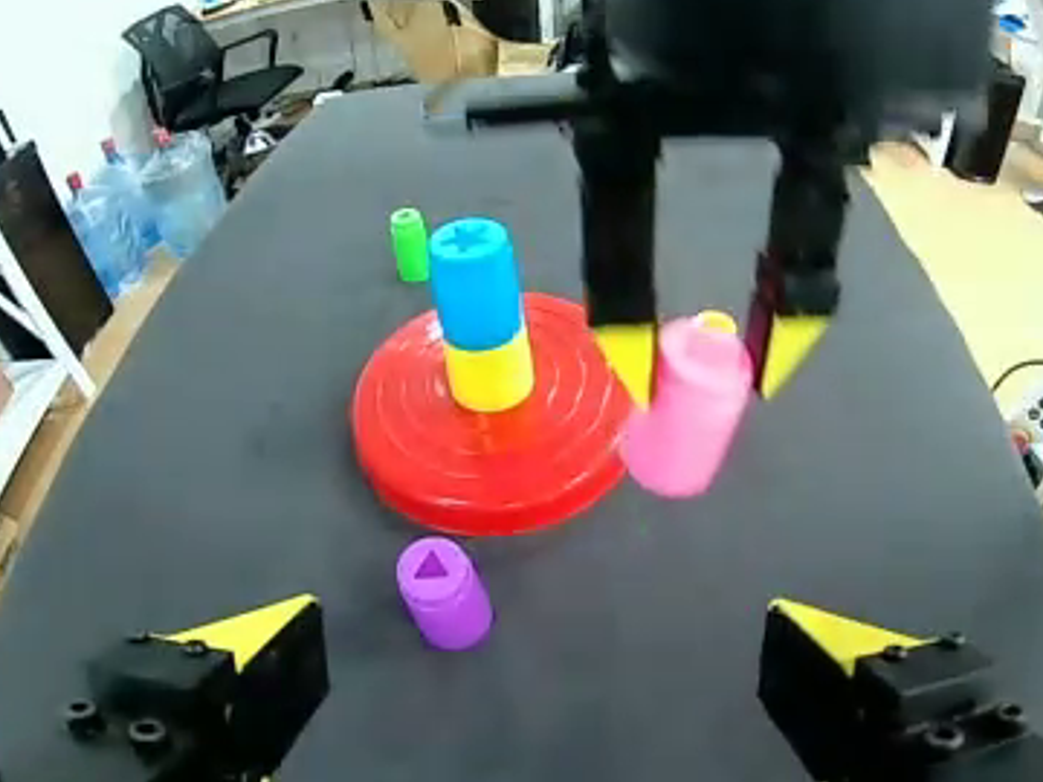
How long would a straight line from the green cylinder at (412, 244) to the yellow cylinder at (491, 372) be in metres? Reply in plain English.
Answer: The green cylinder at (412, 244) and the yellow cylinder at (491, 372) are 0.174 metres apart.
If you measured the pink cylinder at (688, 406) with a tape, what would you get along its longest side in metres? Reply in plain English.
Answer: The estimated length of the pink cylinder at (688, 406) is 0.071 metres.
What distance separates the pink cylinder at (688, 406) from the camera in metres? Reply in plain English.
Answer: In this image, the depth of the pink cylinder at (688, 406) is roughly 0.198 metres.
